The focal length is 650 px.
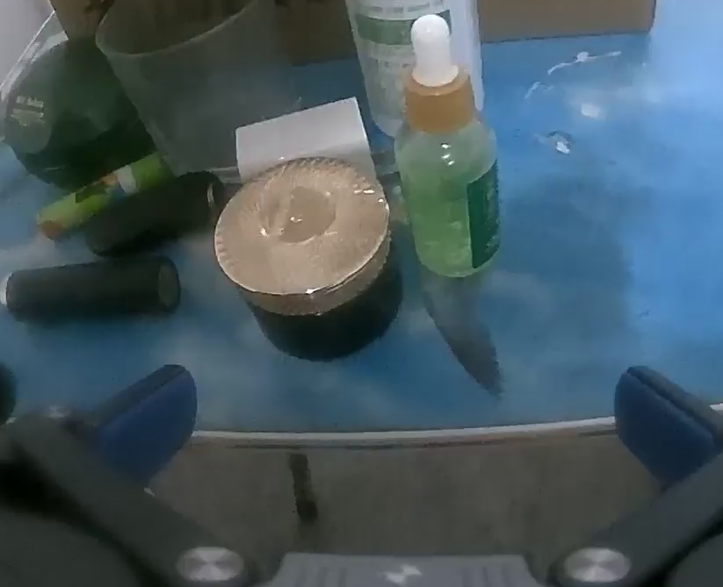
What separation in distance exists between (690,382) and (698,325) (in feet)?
0.085

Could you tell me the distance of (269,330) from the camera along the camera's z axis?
9.89 inches

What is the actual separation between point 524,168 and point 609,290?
0.251ft

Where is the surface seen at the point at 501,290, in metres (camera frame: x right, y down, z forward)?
(0.056, -0.001, 0.264)

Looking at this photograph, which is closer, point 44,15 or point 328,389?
point 328,389

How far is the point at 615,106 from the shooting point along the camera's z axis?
31.4 cm

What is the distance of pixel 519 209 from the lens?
28.5 cm

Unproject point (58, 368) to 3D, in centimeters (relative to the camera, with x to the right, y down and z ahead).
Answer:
(-13.6, 3.6, 27.4)

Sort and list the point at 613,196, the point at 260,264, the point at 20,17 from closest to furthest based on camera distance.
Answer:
1. the point at 260,264
2. the point at 613,196
3. the point at 20,17

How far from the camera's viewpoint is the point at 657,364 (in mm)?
233

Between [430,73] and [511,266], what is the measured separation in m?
0.099

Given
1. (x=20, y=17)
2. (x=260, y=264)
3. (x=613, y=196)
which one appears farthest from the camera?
(x=20, y=17)

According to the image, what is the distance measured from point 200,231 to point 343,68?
13.1 centimetres

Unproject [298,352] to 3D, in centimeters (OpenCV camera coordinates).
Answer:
(-2.5, 2.3, 25.6)

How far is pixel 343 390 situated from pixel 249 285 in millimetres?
55

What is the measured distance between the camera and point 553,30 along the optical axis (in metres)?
0.346

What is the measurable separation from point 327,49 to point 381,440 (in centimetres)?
23.0

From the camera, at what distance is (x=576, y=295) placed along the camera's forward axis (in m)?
0.256

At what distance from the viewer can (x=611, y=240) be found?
26.8 cm

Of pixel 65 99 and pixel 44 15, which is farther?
pixel 44 15

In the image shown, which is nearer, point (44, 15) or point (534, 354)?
point (534, 354)

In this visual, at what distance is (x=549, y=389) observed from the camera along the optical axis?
23.6 centimetres

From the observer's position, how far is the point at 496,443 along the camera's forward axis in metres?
0.229
